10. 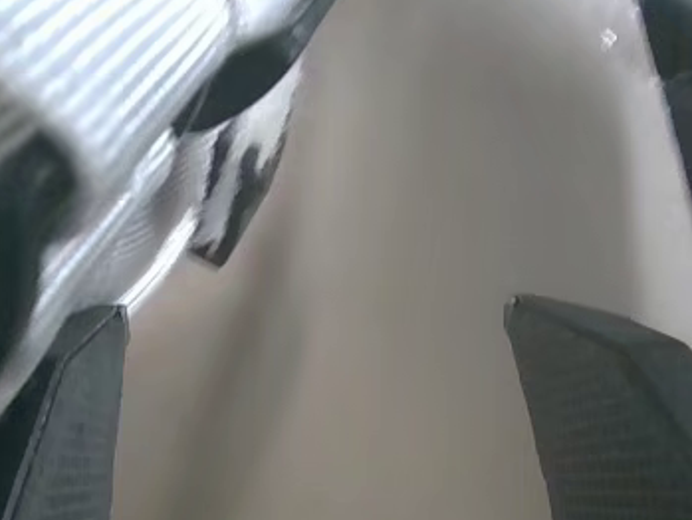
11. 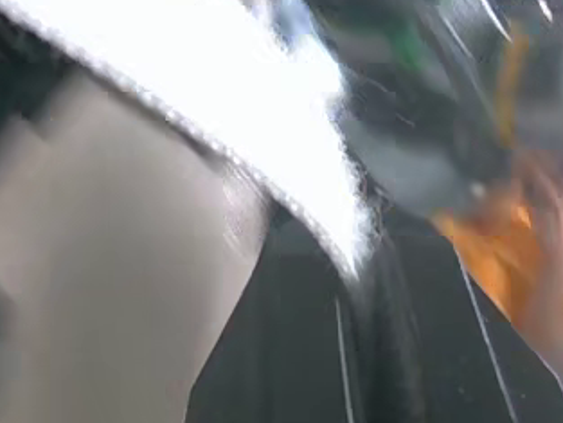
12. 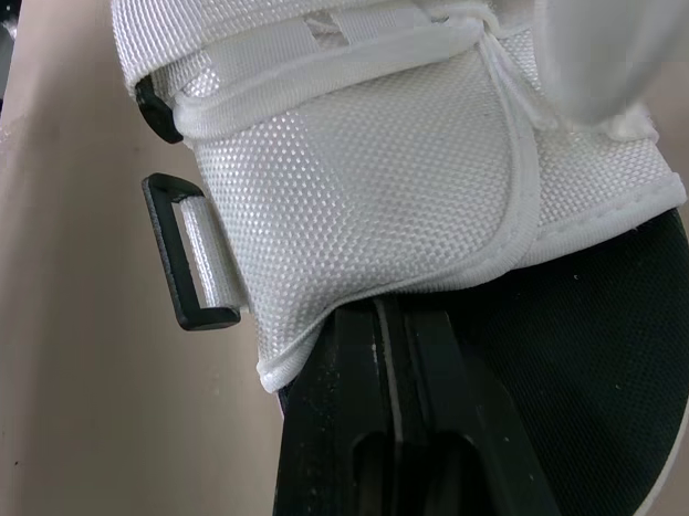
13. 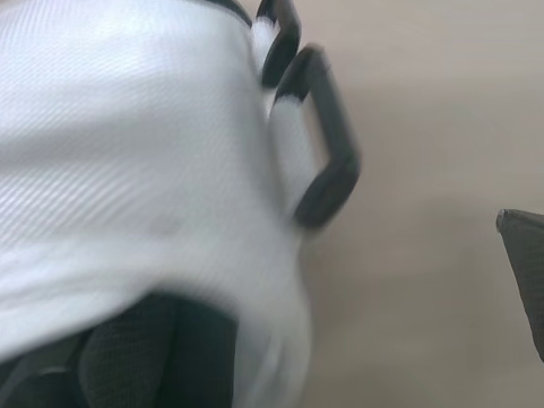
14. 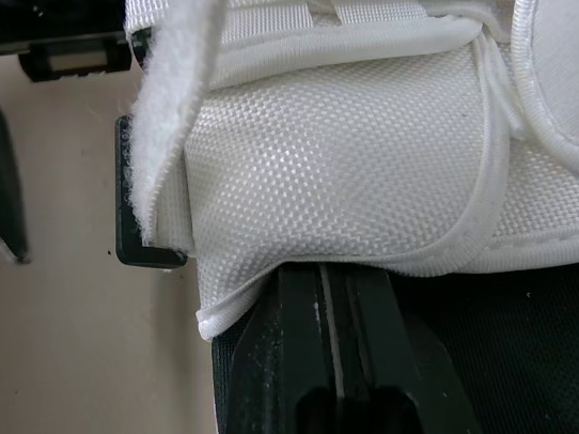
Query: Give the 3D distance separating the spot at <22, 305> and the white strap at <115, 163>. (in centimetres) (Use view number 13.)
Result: 2.6 centimetres.
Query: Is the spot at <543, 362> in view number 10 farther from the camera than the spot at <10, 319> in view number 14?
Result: No.
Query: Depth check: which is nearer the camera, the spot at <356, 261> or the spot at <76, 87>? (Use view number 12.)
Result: The spot at <356, 261>.
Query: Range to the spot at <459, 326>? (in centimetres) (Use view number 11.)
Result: 6.6 centimetres.
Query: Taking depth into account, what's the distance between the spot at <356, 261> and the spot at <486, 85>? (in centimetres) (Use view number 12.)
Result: 4.7 centimetres.
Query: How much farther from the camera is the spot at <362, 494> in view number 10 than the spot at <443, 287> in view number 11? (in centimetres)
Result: 5.4 centimetres.
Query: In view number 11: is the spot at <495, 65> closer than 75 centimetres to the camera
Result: Yes.
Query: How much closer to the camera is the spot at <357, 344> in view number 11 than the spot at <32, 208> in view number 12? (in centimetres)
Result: 10.3 centimetres.
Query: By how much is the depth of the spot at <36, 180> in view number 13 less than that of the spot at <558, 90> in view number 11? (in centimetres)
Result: 23.4 centimetres.
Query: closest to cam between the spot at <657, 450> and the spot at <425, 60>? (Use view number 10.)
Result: The spot at <657, 450>.
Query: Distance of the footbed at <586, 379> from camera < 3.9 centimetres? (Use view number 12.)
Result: No.
